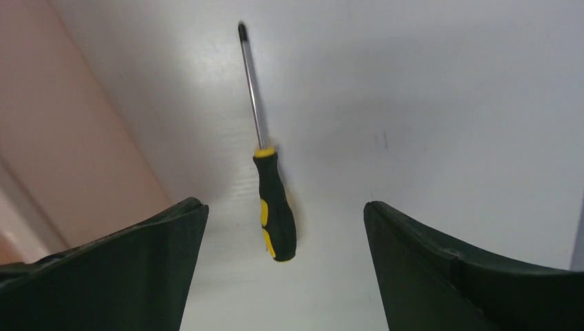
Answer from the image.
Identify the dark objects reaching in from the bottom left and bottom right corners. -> They are the two black fingers of the gripper.
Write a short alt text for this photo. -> A screwdriver with a black and yellow handle lies on a pale surface, with two dark gripper fingers at the bottom of the view.
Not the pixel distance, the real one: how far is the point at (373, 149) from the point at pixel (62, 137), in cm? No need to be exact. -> Best guess: 27cm.
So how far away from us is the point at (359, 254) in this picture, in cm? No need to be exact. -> Depth: 30cm.
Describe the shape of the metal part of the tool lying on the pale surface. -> It is a long, thin, straight rod.
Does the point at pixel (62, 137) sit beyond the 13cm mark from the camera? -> yes
